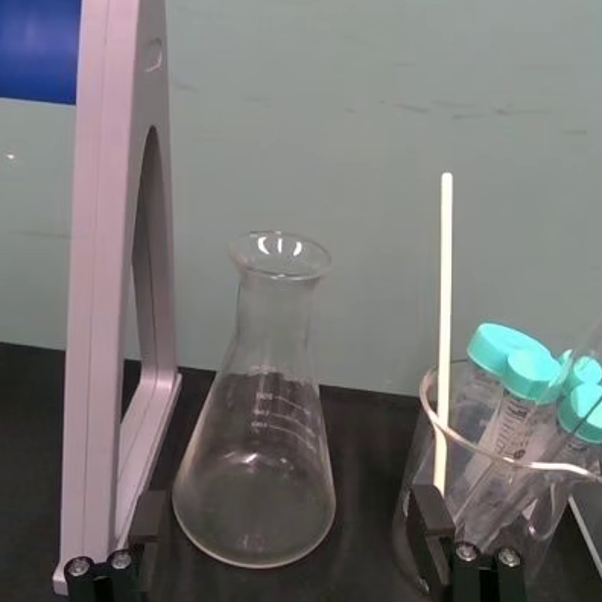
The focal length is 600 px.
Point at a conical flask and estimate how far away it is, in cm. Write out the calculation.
Location: (254, 484)
Edges: (254, 233), (254, 567)
Apparent span = 567 - 233 = 334 px
Real span: about 15.8 cm
Distance from the camera = focal length * real span / apparent span = 600 * 15.8 / 334 = 28.4 cm
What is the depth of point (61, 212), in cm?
67.5
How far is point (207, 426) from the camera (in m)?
0.280
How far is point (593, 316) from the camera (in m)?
0.646
